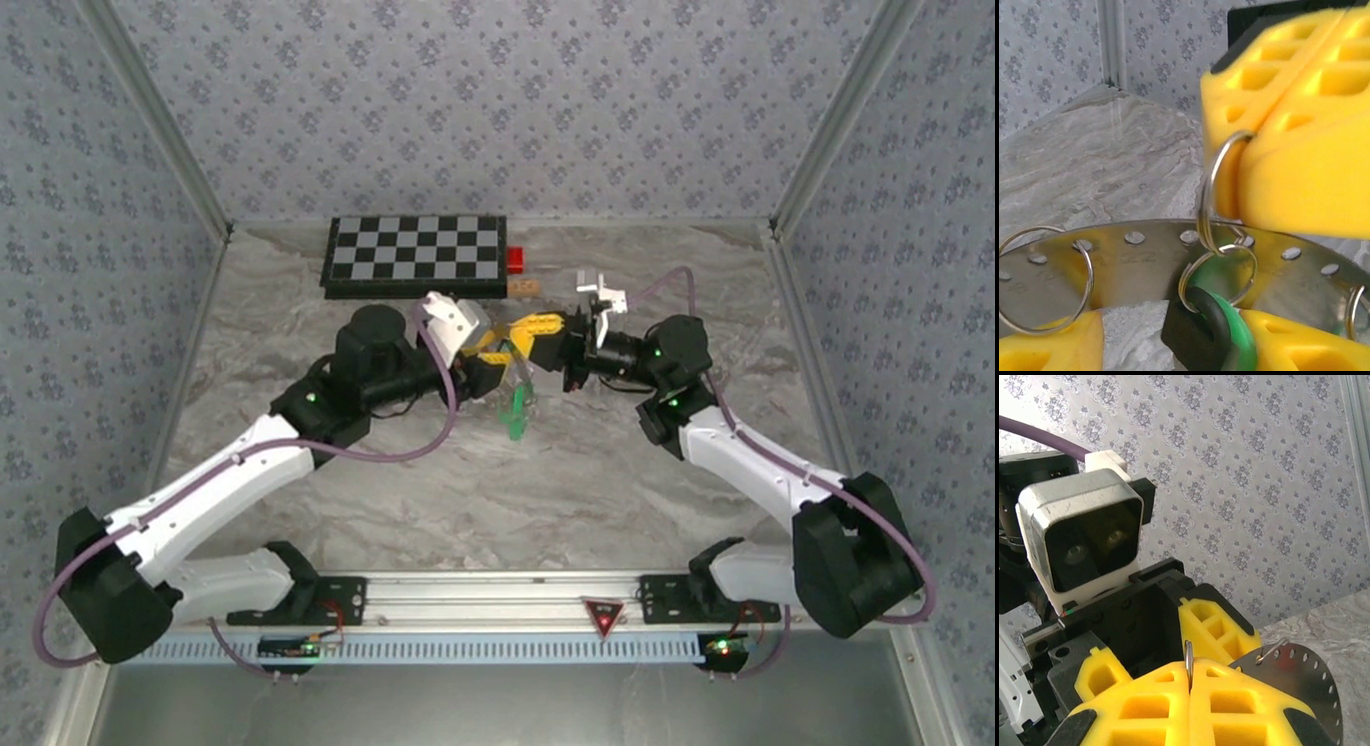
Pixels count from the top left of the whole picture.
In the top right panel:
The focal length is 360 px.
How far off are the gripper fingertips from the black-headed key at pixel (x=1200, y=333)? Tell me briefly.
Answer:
The black-headed key at pixel (x=1200, y=333) lies roughly 14 mm from the fingertips.
